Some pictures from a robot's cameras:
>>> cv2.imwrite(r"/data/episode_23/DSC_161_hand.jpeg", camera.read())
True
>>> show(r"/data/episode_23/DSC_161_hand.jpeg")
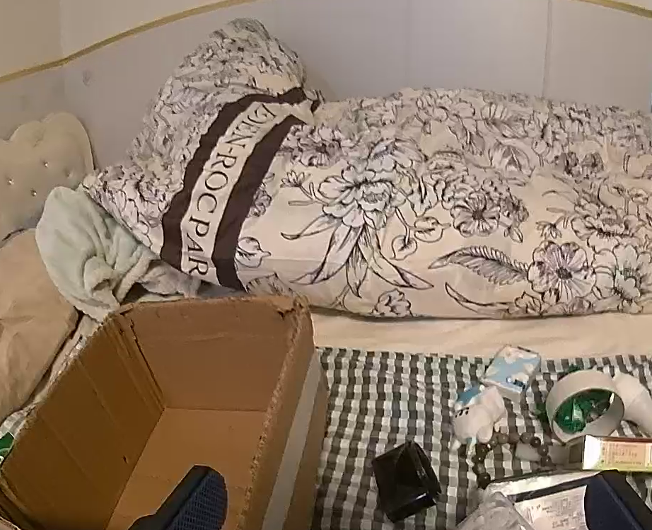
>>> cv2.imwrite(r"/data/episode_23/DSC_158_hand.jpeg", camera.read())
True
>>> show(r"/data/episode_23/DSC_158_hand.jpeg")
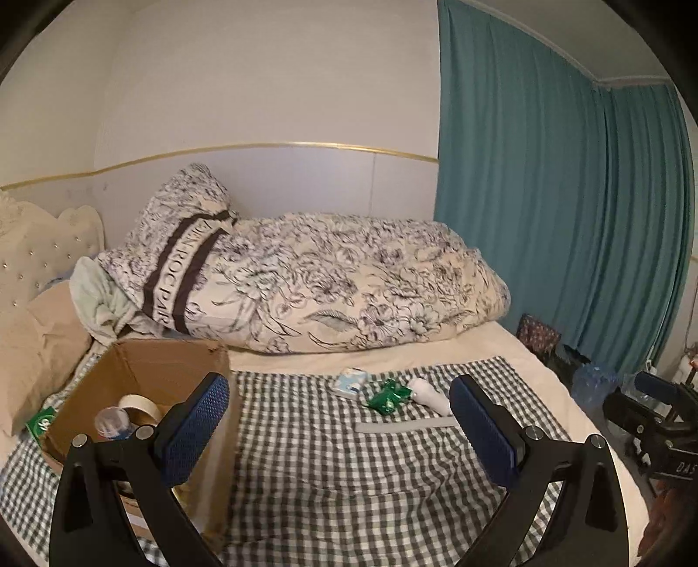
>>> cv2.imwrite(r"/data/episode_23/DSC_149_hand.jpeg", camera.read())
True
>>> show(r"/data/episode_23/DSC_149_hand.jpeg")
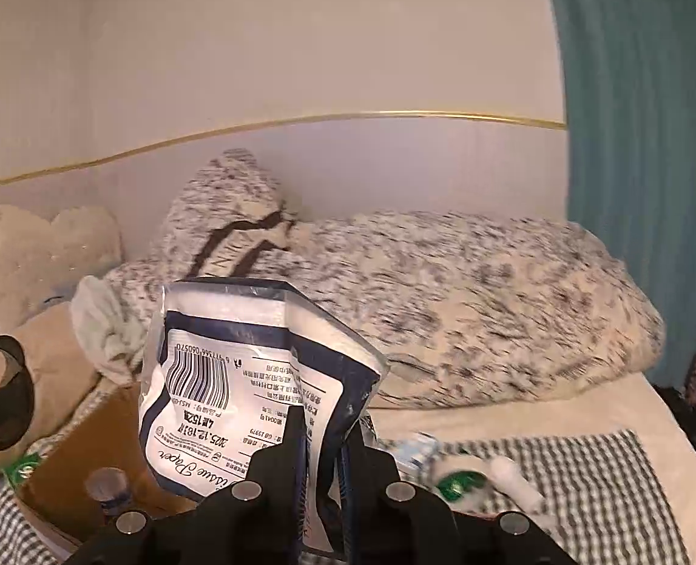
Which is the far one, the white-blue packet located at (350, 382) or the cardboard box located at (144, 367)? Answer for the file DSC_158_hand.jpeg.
the white-blue packet
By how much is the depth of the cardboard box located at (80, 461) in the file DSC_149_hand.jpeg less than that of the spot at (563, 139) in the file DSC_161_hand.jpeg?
35.1 centimeters
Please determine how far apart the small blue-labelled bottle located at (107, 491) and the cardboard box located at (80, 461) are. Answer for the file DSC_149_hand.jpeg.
6.4 centimeters
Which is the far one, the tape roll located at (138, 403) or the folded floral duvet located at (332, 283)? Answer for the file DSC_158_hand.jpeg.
the folded floral duvet
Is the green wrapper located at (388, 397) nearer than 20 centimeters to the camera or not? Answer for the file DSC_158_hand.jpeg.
nope
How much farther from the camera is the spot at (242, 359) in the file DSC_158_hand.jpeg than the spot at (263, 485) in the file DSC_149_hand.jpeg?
50.9 centimeters
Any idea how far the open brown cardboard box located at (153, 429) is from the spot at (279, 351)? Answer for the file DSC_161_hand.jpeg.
19.8 centimeters
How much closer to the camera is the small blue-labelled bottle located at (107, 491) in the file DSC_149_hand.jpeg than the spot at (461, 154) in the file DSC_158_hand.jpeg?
83.8 centimeters
